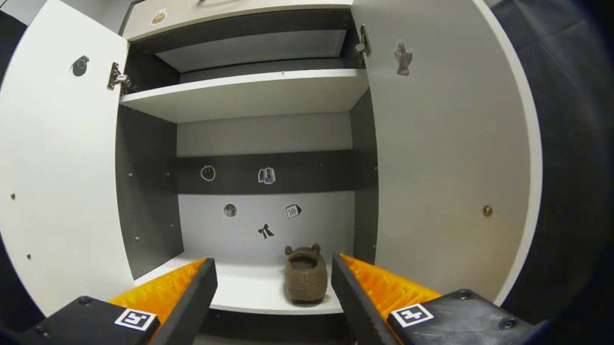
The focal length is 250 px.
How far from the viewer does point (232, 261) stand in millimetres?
590

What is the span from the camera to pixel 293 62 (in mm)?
617

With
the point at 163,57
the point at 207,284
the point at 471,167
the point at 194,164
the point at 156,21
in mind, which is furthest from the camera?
the point at 194,164

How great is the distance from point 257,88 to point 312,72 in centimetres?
10.5

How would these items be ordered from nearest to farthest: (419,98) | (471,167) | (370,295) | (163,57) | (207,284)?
(370,295) < (207,284) < (471,167) < (419,98) < (163,57)

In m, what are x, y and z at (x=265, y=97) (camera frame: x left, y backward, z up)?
(0.079, -0.443, 0.170)

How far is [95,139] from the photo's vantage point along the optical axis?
0.29 metres

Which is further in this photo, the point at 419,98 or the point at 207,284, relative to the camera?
the point at 419,98

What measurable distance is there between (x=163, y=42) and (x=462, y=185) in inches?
23.13

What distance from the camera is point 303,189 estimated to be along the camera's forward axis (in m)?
0.63

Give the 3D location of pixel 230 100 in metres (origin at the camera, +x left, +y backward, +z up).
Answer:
(0.154, -0.447, 0.167)

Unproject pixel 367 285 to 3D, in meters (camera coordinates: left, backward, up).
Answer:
(-0.034, -0.112, -0.069)

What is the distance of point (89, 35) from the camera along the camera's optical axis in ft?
0.69

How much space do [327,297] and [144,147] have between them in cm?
54.9

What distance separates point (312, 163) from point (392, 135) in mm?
344

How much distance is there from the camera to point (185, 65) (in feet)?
1.80

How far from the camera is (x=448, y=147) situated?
180 millimetres

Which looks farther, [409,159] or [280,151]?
[280,151]

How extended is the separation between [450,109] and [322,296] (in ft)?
1.34

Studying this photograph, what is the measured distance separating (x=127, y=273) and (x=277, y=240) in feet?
1.30

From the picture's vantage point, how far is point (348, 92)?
1.462 feet

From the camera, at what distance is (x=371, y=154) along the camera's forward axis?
0.45m

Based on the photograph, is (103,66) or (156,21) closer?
(103,66)
